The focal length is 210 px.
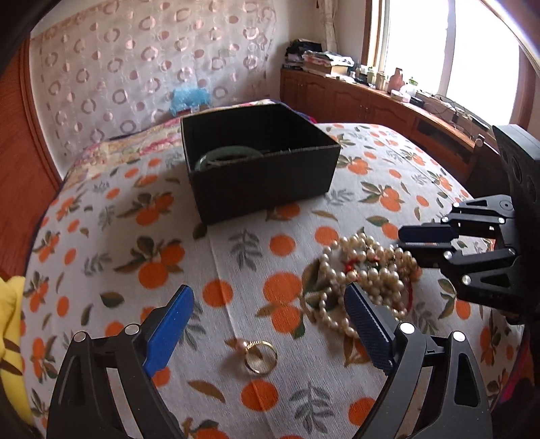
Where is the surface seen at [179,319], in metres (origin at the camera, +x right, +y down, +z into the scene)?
(-0.045, 0.044, 0.090)

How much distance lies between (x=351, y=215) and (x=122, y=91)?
201.8cm

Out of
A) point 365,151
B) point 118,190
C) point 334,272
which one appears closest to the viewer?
point 334,272

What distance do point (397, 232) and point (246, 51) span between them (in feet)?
6.910

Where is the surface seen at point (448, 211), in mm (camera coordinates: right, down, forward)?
(243, -25, 204)

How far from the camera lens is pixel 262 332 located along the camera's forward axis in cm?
11.9

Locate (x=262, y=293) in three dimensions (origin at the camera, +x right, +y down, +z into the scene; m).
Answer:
(-0.005, 0.043, 0.136)

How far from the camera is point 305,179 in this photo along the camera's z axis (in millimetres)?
175

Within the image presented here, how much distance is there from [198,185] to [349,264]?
12.4 cm

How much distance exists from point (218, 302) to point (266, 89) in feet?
7.351

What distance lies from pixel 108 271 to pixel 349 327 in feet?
0.629

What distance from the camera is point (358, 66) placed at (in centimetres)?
128.0

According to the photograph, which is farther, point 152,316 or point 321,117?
point 321,117

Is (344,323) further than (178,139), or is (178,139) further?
(178,139)

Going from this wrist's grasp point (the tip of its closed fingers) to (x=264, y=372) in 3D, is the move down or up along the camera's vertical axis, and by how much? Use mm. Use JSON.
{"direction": "down", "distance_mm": 50}

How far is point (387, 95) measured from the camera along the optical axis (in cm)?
101.4

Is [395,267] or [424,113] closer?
[395,267]

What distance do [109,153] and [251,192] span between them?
3.932ft

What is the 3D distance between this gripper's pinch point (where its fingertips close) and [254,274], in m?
0.019

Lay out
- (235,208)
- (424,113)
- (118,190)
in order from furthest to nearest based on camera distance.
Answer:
(424,113) > (118,190) > (235,208)

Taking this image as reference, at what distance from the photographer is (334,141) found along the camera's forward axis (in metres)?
0.166

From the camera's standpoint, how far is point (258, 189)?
16.3 cm

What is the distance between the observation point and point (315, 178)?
7.06 inches

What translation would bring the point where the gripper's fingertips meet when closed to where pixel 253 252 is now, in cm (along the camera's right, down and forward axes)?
(-1.2, -1.8, 2.7)

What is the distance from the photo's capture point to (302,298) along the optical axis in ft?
0.442

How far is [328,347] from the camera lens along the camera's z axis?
0.370ft

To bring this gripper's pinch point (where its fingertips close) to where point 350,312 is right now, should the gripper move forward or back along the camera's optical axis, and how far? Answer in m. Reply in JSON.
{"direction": "back", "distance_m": 0.032}
